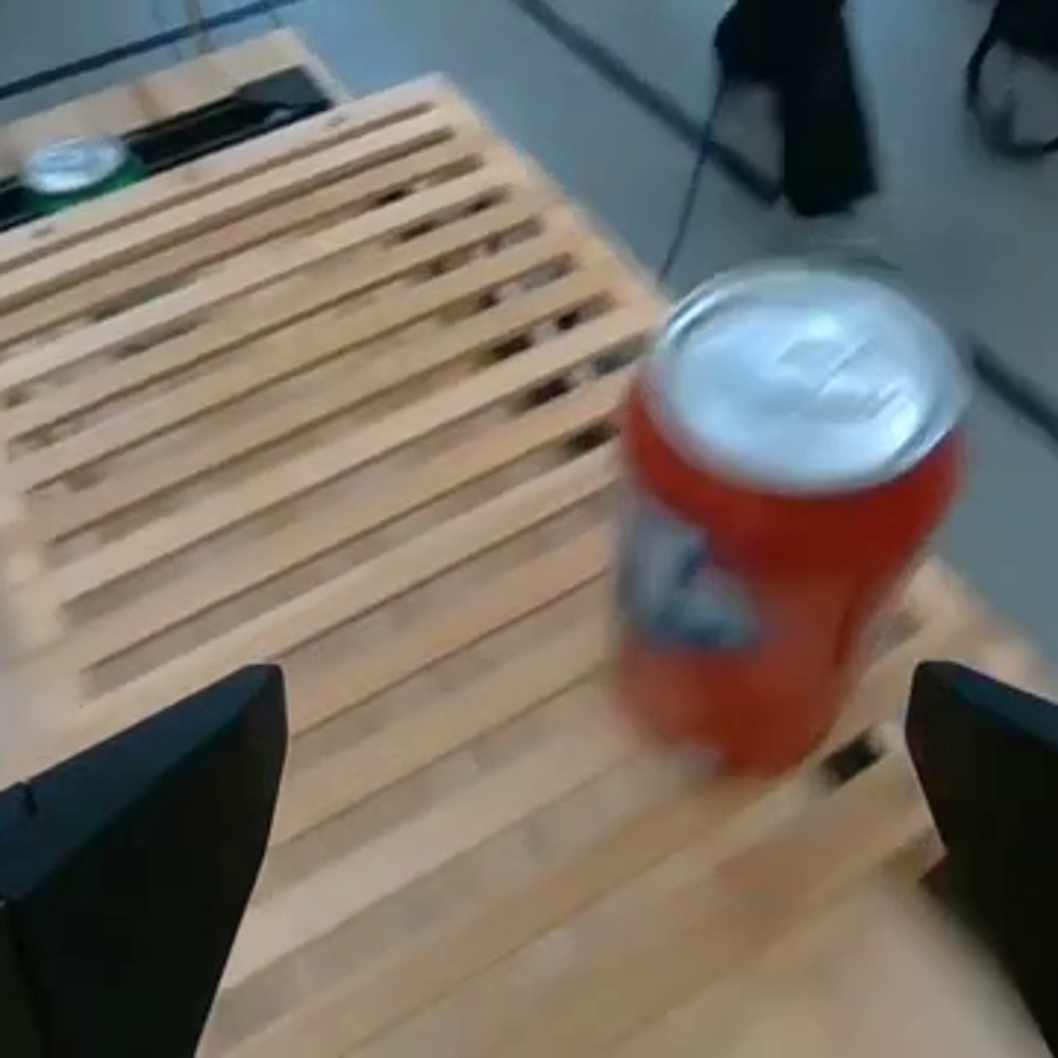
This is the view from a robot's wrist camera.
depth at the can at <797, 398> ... 17 centimetres
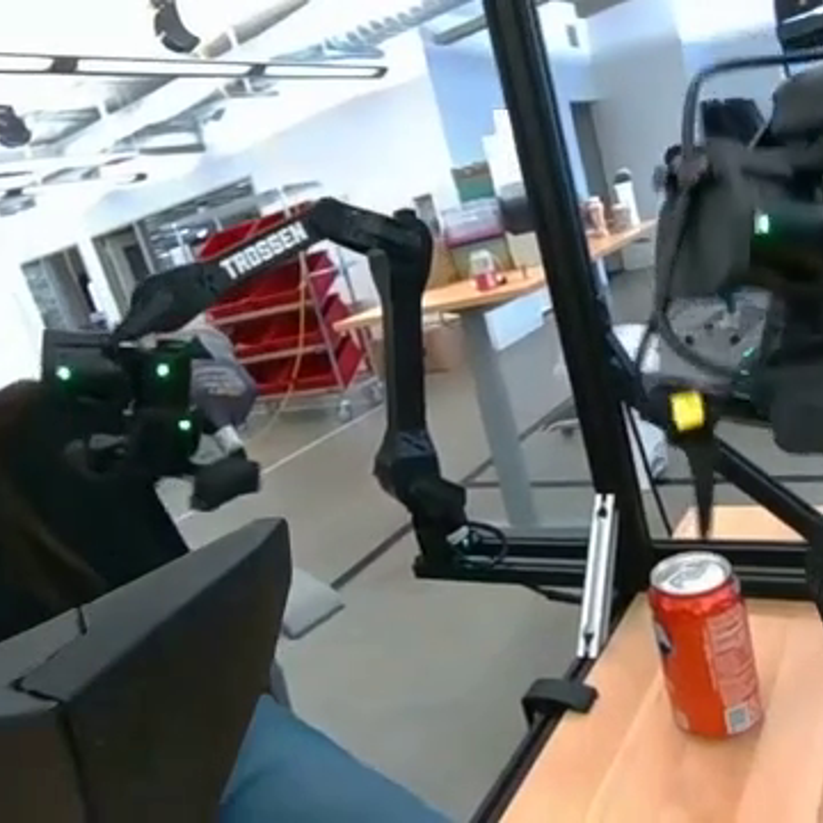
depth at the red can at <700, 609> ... 49 centimetres
